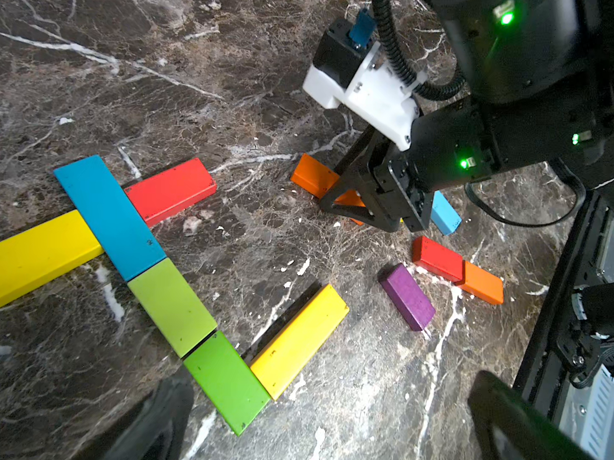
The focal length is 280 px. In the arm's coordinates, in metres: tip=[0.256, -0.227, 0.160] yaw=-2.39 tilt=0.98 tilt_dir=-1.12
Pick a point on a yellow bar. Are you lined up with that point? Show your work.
Yellow bar: pixel (30, 258)
Spot straight below the gripper: (251, 376)
Offset right in the image ≈ -0.144 m
Offset up in the image ≈ 0.063 m
Image right, in the arm's axes = (cos(yaw), sin(yaw)) = (cos(-2.39), sin(-2.39)) = (-0.731, -0.683)
Image up, in the arm's axes = (-sin(yaw), cos(yaw)) = (0.683, -0.731)
Move = offset right * image right + offset up * image up = -0.144 * (-0.731, -0.683) + 0.063 * (0.683, -0.731) = (0.148, 0.052) m
New position = tip + move = (0.256, -0.227) + (0.148, 0.052) = (0.404, -0.175) m
Length of the move = sqrt(0.148^2 + 0.052^2) = 0.157 m
Lined up (within 0.02 m)? 0.157 >= 0.02, so no
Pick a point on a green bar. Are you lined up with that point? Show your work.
Green bar: pixel (224, 380)
Spot straight below the gripper: (251, 376)
Offset right in the image ≈ -0.018 m
Offset up in the image ≈ -0.002 m
Image right, in the arm's axes = (cos(yaw), sin(yaw)) = (cos(-2.39), sin(-2.39)) = (-0.731, -0.683)
Image up, in the arm's axes = (-sin(yaw), cos(yaw)) = (0.683, -0.731)
Move = offset right * image right + offset up * image up = -0.018 * (-0.731, -0.683) + (-0.002) * (0.683, -0.731) = (0.012, 0.014) m
New position = tip + move = (0.256, -0.227) + (0.012, 0.014) = (0.268, -0.213) m
Length of the move = sqrt(0.012^2 + 0.014^2) = 0.018 m
Lined up (within 0.02 m)? 0.018 < 0.02, so yes
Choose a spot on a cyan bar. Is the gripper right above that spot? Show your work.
Cyan bar: pixel (108, 217)
Spot straight below the gripper: (251, 376)
Offset right in the image ≈ -0.111 m
Offset up in the image ≈ 0.096 m
Image right, in the arm's axes = (cos(yaw), sin(yaw)) = (cos(-2.39), sin(-2.39)) = (-0.731, -0.683)
Image up, in the arm's axes = (-sin(yaw), cos(yaw)) = (0.683, -0.731)
Move = offset right * image right + offset up * image up = -0.111 * (-0.731, -0.683) + 0.096 * (0.683, -0.731) = (0.147, 0.006) m
New position = tip + move = (0.256, -0.227) + (0.147, 0.006) = (0.403, -0.221) m
Length of the move = sqrt(0.147^2 + 0.006^2) = 0.147 m
Lined up (within 0.02 m)? 0.147 >= 0.02, so no
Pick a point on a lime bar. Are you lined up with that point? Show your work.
Lime bar: pixel (171, 307)
Spot straight below the gripper: (251, 376)
Offset right in the image ≈ -0.060 m
Offset up in the image ≈ 0.041 m
Image right, in the arm's axes = (cos(yaw), sin(yaw)) = (cos(-2.39), sin(-2.39)) = (-0.731, -0.683)
Image up, in the arm's axes = (-sin(yaw), cos(yaw)) = (0.683, -0.731)
Move = offset right * image right + offset up * image up = -0.060 * (-0.731, -0.683) + 0.041 * (0.683, -0.731) = (0.072, 0.011) m
New position = tip + move = (0.256, -0.227) + (0.072, 0.011) = (0.328, -0.216) m
Length of the move = sqrt(0.072^2 + 0.011^2) = 0.073 m
Lined up (within 0.02 m)? 0.073 >= 0.02, so no
